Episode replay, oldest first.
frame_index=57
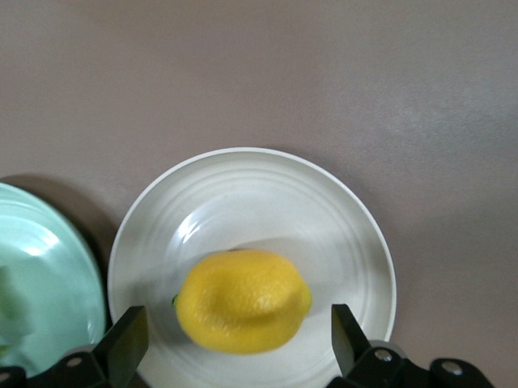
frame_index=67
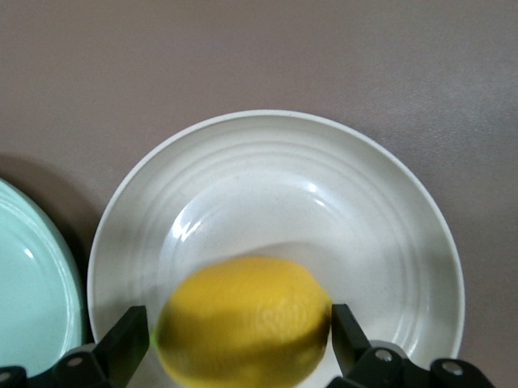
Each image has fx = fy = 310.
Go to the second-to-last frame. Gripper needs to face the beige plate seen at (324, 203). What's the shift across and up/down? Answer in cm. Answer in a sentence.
To line the gripper up with the beige plate seen at (324, 203), it should move 5.4 centimetres right and 4.9 centimetres up.
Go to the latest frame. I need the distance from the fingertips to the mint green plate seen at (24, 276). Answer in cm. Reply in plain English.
Distance from the fingertips to the mint green plate seen at (24, 276): 14.2 centimetres.
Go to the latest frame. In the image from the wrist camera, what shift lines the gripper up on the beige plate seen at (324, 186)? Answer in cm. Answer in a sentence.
The horizontal and vertical correction to target the beige plate seen at (324, 186) is 4.5 centimetres right and 6.3 centimetres up.
